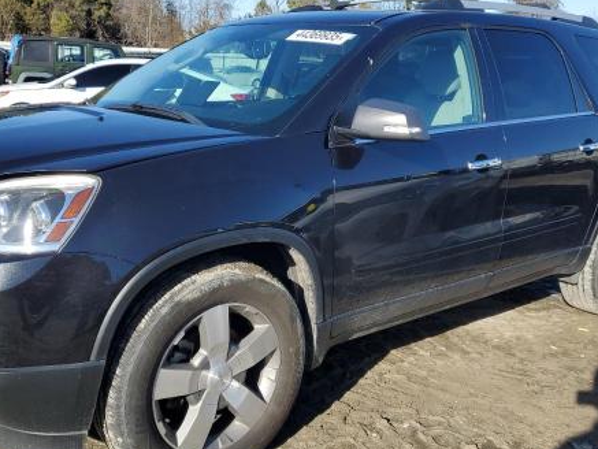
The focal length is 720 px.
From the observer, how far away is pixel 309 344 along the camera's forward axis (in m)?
3.02

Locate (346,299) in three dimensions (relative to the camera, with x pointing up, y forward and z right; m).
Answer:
(-0.31, 3.06, 0.20)

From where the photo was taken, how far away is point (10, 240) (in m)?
2.18

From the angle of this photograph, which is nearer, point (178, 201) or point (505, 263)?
point (178, 201)

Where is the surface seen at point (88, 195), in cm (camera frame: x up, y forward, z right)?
(9, 227, -68)

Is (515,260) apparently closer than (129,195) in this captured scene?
No

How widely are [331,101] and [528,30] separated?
176 cm

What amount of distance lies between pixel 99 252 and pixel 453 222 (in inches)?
70.7

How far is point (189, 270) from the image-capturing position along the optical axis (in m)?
2.53

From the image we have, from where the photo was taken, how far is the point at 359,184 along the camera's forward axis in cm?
296

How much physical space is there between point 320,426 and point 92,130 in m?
1.65

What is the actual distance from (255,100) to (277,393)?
1.27m

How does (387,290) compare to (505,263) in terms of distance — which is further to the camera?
(505,263)

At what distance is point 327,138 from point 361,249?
49cm

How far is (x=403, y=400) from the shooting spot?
3.57 meters

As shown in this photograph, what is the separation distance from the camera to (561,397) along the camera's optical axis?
12.4 feet

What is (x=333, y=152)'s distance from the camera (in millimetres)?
2911

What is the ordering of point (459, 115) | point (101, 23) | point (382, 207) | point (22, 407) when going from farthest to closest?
point (101, 23), point (459, 115), point (382, 207), point (22, 407)

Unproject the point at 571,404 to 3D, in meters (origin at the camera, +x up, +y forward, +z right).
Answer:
(-0.90, 3.71, 1.36)

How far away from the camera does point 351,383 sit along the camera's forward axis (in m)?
3.70

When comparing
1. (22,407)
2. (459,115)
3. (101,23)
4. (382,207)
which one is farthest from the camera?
(101,23)

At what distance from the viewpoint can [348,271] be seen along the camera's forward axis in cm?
300

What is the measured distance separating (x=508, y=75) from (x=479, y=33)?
0.28 meters
